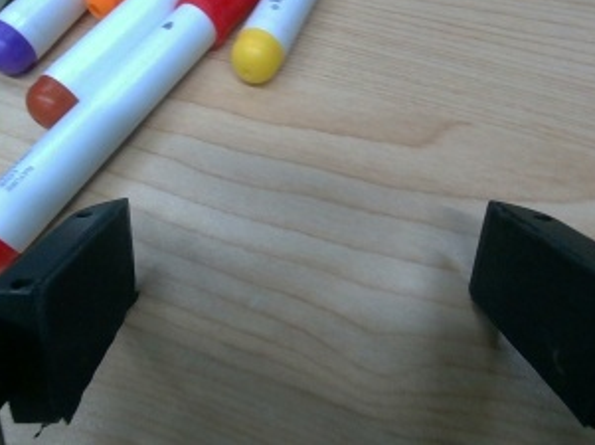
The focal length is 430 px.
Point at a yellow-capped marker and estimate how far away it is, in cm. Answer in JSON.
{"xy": [267, 34], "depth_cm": 12.2}
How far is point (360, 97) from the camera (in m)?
0.129
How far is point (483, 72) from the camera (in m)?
0.133
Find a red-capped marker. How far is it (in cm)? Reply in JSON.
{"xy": [18, 206], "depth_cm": 9.8}
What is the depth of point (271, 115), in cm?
12.6
